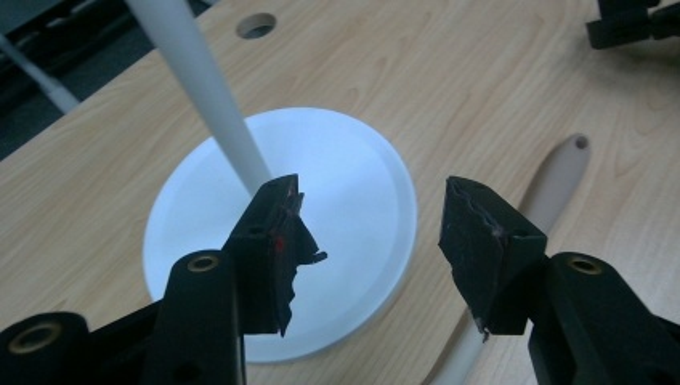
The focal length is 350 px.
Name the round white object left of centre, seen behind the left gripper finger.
A plate
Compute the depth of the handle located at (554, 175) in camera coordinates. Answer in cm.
25.6 cm
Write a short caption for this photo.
Open gripper above a wooden table
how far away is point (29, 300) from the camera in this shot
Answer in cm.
26.8 cm
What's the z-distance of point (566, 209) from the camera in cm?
24.6 cm
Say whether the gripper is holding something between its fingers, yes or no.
No
